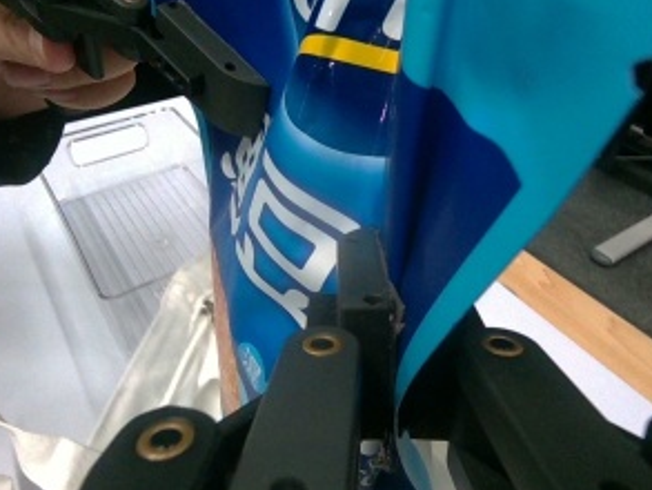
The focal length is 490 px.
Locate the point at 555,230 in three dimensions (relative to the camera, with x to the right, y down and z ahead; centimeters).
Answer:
(72.5, -4.6, 151.0)

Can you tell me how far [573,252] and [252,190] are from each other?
150.0 centimetres

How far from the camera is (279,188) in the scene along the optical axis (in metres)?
0.13

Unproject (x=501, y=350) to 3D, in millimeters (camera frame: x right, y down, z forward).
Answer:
(27, 16, 73)

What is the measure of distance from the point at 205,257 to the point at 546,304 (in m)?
0.34

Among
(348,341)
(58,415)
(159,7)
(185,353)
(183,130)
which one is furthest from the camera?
(183,130)

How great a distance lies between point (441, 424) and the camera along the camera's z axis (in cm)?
8.3

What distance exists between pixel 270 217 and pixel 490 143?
0.319ft

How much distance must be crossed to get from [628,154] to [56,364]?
2005 millimetres

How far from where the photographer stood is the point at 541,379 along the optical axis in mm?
65

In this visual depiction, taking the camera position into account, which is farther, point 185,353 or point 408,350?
point 185,353

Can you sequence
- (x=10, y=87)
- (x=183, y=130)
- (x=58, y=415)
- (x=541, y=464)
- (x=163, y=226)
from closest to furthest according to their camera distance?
1. (x=541, y=464)
2. (x=10, y=87)
3. (x=58, y=415)
4. (x=163, y=226)
5. (x=183, y=130)

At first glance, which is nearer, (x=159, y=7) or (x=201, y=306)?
(x=159, y=7)

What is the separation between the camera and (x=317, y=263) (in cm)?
12.8

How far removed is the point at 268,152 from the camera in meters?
0.14

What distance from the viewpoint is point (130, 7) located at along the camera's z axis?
0.14 m

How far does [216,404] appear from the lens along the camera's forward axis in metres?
0.30

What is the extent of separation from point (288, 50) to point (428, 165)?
88 mm

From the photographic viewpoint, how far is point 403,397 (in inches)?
3.23

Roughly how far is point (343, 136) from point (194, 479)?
7.0 centimetres

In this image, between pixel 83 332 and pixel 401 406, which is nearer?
pixel 401 406

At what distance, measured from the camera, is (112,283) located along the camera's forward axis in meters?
0.46

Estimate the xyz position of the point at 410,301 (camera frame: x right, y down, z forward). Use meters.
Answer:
(0.014, 0.009, 0.081)
